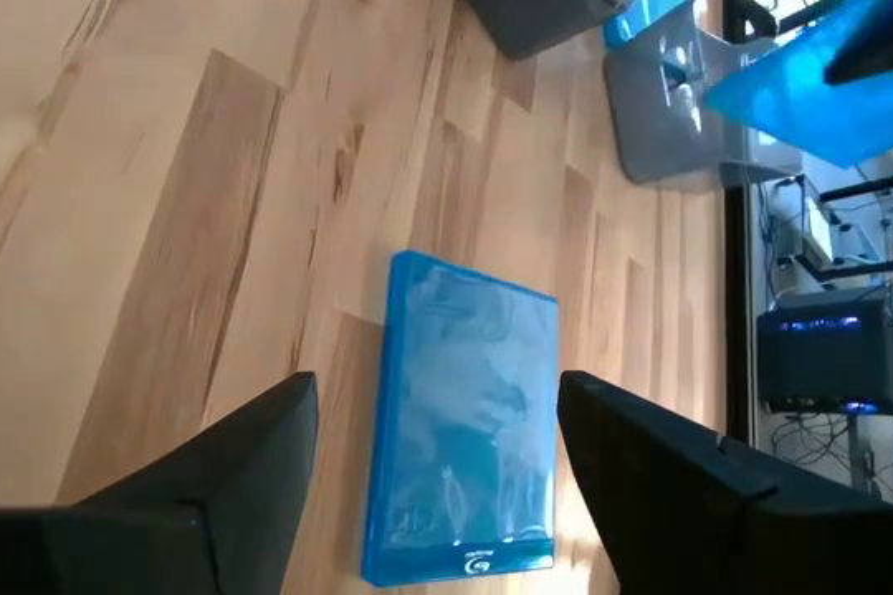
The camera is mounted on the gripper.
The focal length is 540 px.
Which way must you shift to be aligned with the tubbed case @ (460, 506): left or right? right
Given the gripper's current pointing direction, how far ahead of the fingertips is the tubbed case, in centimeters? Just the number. 13.8
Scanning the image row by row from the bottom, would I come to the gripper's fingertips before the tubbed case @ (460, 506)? no
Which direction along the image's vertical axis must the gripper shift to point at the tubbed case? down
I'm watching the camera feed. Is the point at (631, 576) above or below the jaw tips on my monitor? below
